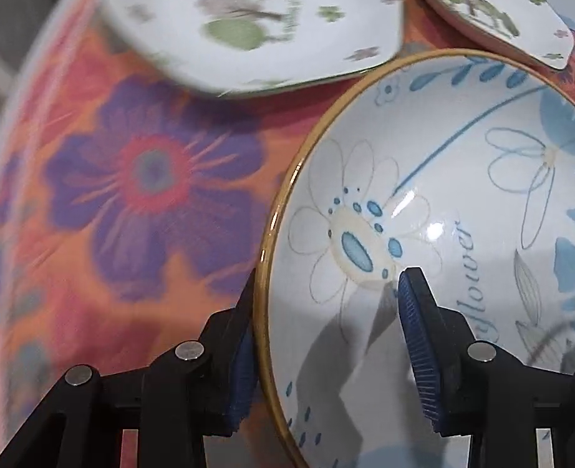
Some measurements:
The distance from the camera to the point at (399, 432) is 11.8 cm.
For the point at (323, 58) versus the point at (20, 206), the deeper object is the point at (323, 58).
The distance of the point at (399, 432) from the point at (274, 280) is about 7.2 cm.
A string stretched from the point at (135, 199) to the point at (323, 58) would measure 13.3 cm.
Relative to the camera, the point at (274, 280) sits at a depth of 10.3 cm.
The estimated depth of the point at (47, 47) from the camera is 18.8 cm.
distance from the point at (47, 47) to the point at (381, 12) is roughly 21.8 cm
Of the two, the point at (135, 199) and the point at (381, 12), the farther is the point at (381, 12).
